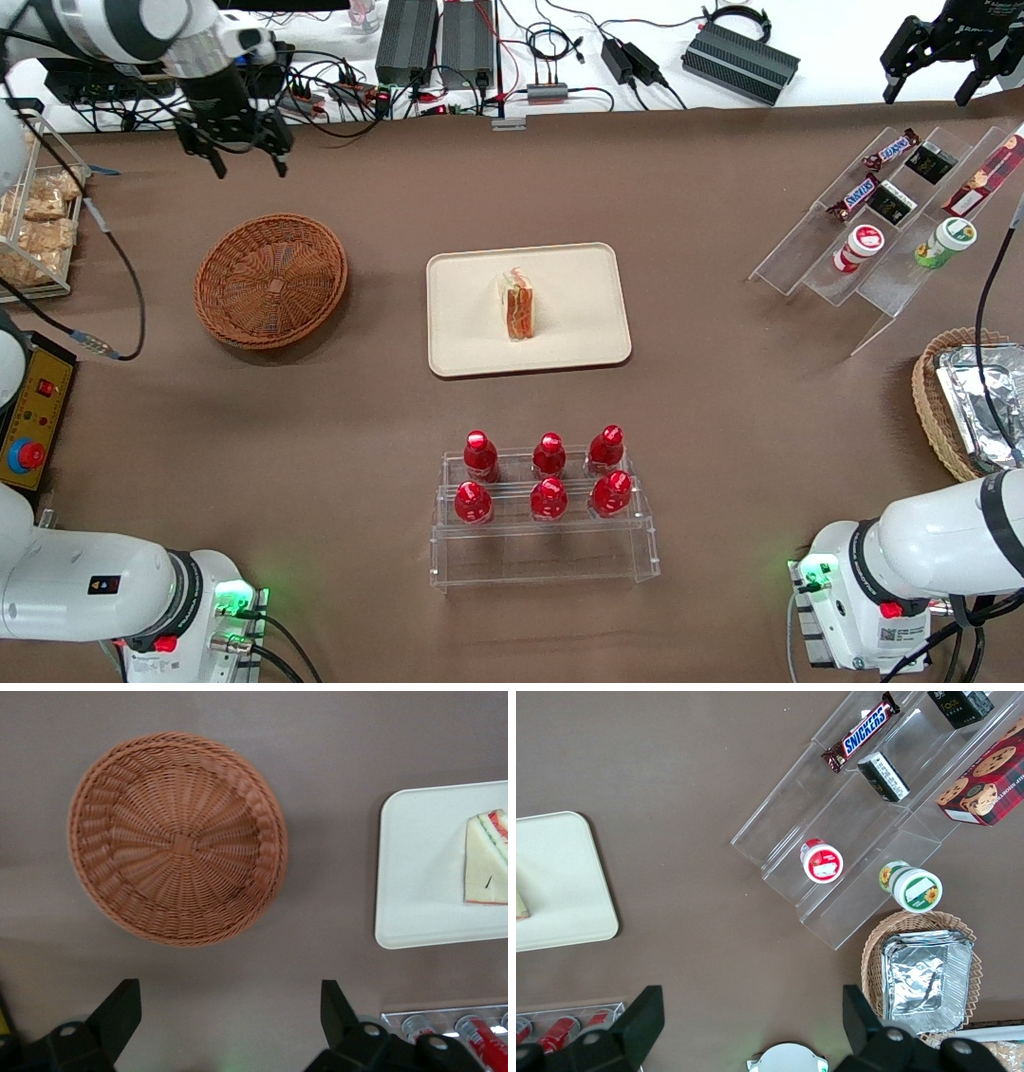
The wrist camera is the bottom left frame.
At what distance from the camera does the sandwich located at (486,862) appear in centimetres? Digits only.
48.7
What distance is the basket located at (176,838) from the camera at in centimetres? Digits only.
44.7
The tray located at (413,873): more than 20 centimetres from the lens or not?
Yes.
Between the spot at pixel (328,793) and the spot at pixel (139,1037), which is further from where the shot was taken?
spot at pixel (139,1037)
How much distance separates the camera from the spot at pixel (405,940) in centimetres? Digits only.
53.6
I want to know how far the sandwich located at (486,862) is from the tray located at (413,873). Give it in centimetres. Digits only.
11.5
